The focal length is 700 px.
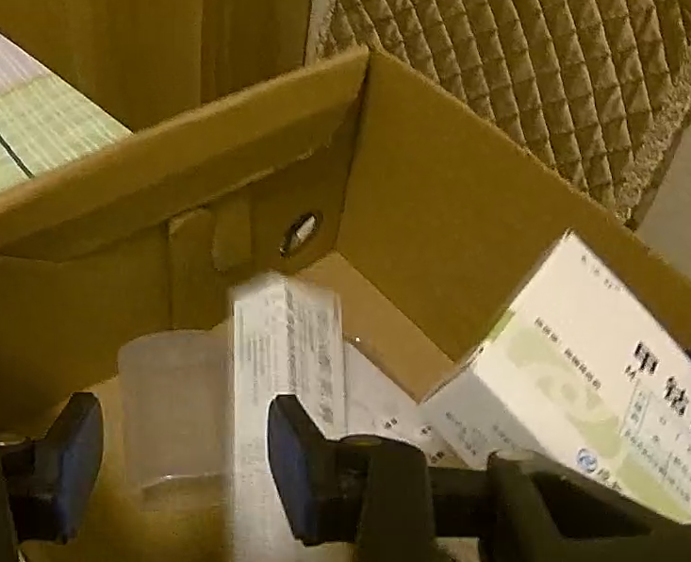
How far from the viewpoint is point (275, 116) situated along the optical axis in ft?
0.831

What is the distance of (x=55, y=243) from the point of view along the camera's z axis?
0.217 meters

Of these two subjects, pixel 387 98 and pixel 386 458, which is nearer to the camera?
pixel 386 458

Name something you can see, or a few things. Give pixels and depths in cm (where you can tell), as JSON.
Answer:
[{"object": "long white ointment box", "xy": [265, 353], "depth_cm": 25.5}, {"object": "open cardboard box", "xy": [130, 194], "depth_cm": 22.7}, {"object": "clear plastic cup", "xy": [172, 392]}]

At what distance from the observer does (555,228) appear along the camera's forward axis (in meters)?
0.248

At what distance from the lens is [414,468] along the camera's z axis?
0.096m

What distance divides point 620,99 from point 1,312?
0.540 meters

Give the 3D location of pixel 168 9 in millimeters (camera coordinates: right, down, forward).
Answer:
(-173, -277, 662)

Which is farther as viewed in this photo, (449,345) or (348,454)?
(449,345)

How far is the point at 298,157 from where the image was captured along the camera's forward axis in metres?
0.275

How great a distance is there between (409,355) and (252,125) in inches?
5.50

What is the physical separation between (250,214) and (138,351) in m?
0.073

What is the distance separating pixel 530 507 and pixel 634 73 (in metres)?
0.567

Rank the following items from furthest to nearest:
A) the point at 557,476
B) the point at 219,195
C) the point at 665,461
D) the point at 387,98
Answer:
1. the point at 387,98
2. the point at 219,195
3. the point at 665,461
4. the point at 557,476

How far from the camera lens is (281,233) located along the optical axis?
31.5 centimetres

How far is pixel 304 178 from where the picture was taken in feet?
0.975

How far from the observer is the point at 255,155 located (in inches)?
10.13

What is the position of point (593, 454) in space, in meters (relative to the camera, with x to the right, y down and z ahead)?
(0.055, 0.037, 0.142)
